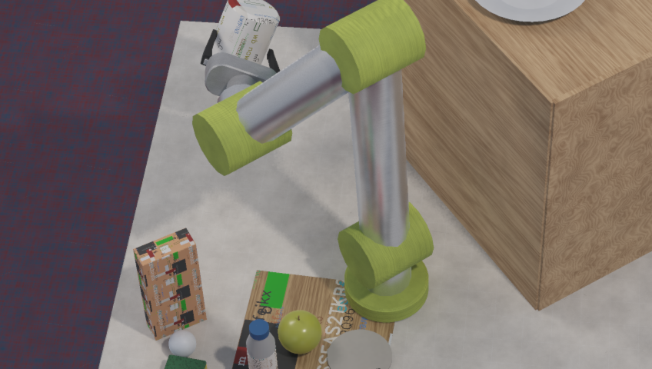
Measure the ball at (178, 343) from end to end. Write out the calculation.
Actual span ≈ 4.2 cm
Edges: (168, 343), (195, 343)
Apparent span = 195 - 168 = 27 px
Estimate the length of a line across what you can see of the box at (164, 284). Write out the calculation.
Actual span ≈ 9.3 cm
Edges: (141, 289), (200, 278)
Apparent span = √((200 - 141)² + (289 - 278)²) = 60 px
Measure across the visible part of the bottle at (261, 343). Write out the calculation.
Actual span ≈ 4.2 cm
Edges: (247, 345), (274, 343)
Apparent span = √((274 - 247)² + (345 - 343)²) = 27 px
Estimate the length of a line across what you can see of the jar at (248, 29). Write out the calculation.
Actual span ≈ 8.9 cm
Edges: (218, 24), (273, 34)
Apparent span = √((273 - 218)² + (34 - 24)²) = 56 px
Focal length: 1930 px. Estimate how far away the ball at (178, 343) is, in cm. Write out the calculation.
Distance = focal length × actual span / apparent span = 1930 × 4.2 / 27 = 300.2 cm
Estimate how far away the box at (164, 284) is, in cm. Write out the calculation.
Distance = focal length × actual span / apparent span = 1930 × 9.3 / 60 = 299.1 cm
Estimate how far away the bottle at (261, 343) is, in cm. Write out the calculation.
Distance = focal length × actual span / apparent span = 1930 × 4.2 / 27 = 300.2 cm
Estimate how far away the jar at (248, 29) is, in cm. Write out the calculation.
Distance = focal length × actual span / apparent span = 1930 × 8.9 / 56 = 306.7 cm
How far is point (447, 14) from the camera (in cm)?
285.0
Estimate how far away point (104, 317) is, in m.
4.197
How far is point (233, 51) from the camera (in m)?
3.086
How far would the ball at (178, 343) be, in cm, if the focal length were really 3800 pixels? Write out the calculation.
Distance = focal length × actual span / apparent span = 3800 × 4.2 / 27 = 591.1 cm
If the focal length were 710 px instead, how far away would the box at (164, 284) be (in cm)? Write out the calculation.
Distance = focal length × actual span / apparent span = 710 × 9.3 / 60 = 110.1 cm
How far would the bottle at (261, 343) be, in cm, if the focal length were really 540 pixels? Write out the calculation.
Distance = focal length × actual span / apparent span = 540 × 4.2 / 27 = 84.0 cm
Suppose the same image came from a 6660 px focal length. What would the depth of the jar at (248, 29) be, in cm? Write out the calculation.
Distance = focal length × actual span / apparent span = 6660 × 8.9 / 56 = 1058.5 cm
